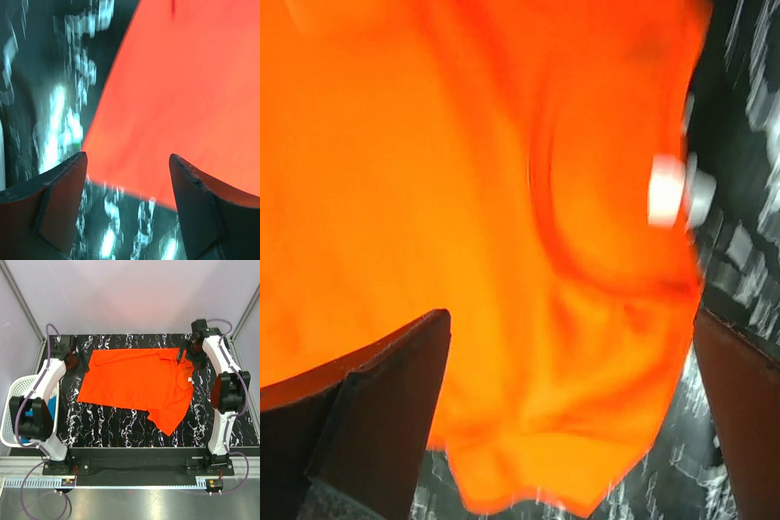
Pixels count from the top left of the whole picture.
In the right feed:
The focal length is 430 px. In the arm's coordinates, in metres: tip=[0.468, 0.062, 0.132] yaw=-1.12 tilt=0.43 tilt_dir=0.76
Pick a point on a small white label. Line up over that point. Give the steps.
Small white label: pixel (666, 193)
Going straight down, the gripper lands at: (599, 208)
Gap right in the image ~ 0.037 m
Gap up in the image ~ 0.011 m
Image right, in the arm's axes = (cos(yaw), sin(yaw)) = (cos(-1.12), sin(-1.12)) = (0.436, -0.900)
Image up, in the arm's axes = (-sin(yaw), cos(yaw)) = (0.900, 0.436)
Move = gap right * image right + gap up * image up = 0.037 * (0.436, -0.900) + 0.011 * (0.900, 0.436) = (0.026, -0.029) m
Target = tip + move = (0.468, 0.062) + (0.026, -0.029) = (0.494, 0.033) m
Length of the move = sqrt(0.026**2 + (-0.029)**2) = 0.039 m
Lined up before moving (within 0.02 m)? 0.039 >= 0.02, so no
